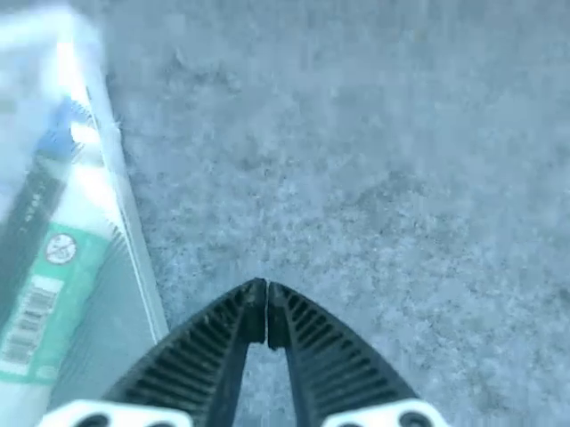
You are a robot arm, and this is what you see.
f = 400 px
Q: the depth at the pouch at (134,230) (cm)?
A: Approximately 16.1 cm.
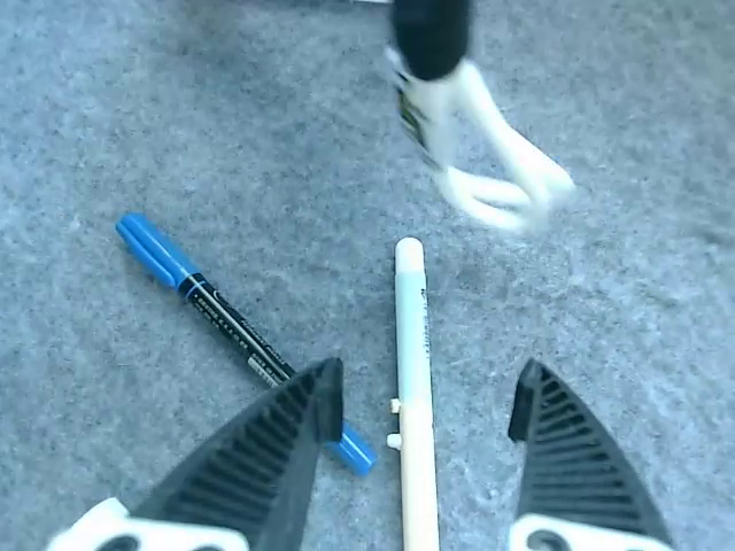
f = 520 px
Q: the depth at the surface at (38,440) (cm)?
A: Approximately 20.0 cm.
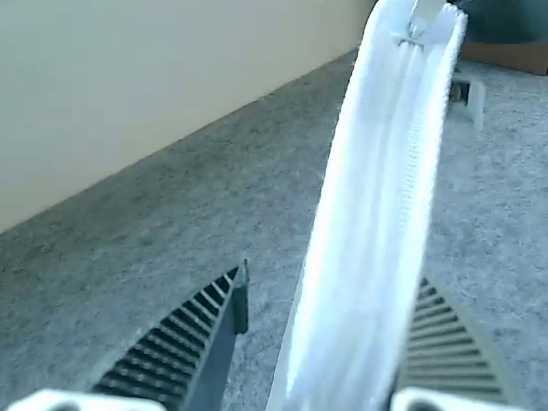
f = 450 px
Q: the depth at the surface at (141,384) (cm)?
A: Approximately 8.7 cm.
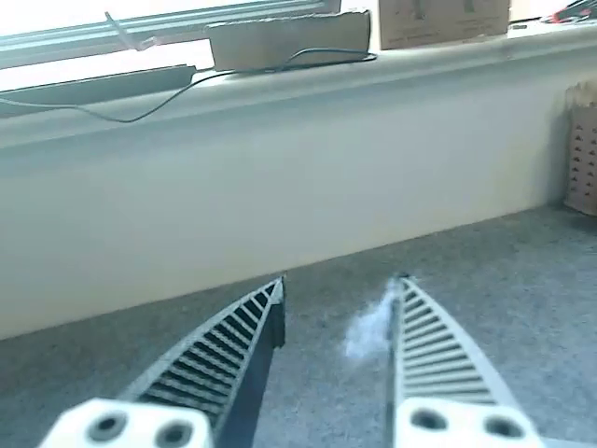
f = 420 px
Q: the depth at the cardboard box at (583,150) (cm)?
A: Approximately 56.7 cm.
